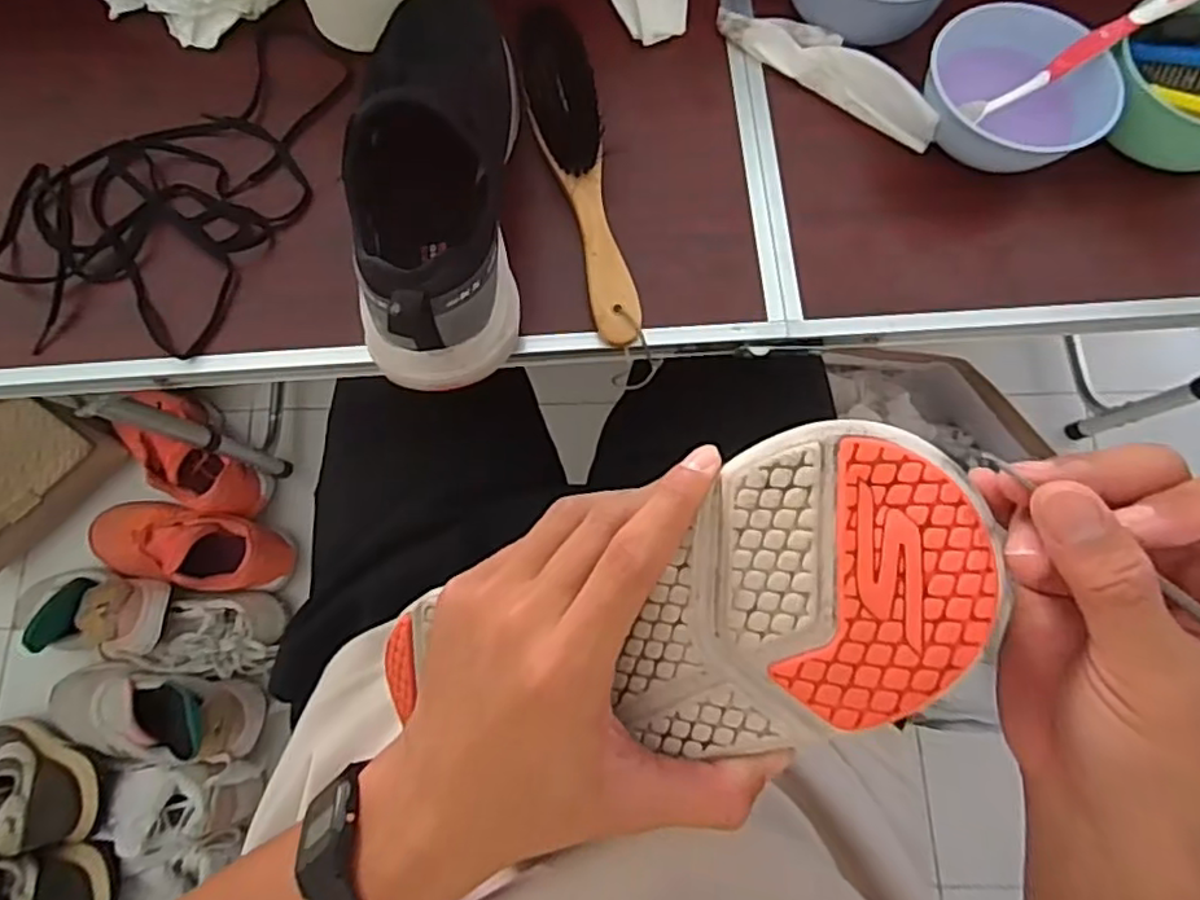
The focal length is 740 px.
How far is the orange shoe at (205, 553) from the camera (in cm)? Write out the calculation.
Opposite edges: (88, 528), (295, 570)
True span across the line of sight ~ 27.4 cm
Apparent span = sqrt((295 - 88)**2 + (570 - 528)**2) = 211 px
Depth = focal length * true span / apparent span = 740 * 27.4 / 211 = 96.1 cm
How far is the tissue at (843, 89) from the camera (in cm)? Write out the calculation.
Opposite edges: (719, 10), (936, 135)
True span across the line of sight ~ 16.9 cm
Apparent span = sqrt((936 - 719)**2 + (135 - 10)**2) = 250 px
Depth = focal length * true span / apparent span = 740 * 16.9 / 250 = 50.0 cm
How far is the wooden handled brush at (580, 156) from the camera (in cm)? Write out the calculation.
Opposite edges: (541, 4), (612, 347)
True span across the line of sight ~ 23.0 cm
Apparent span = sqrt((612 - 541)**2 + (347 - 4)**2) = 350 px
Depth = focal length * true span / apparent span = 740 * 23.0 / 350 = 48.6 cm
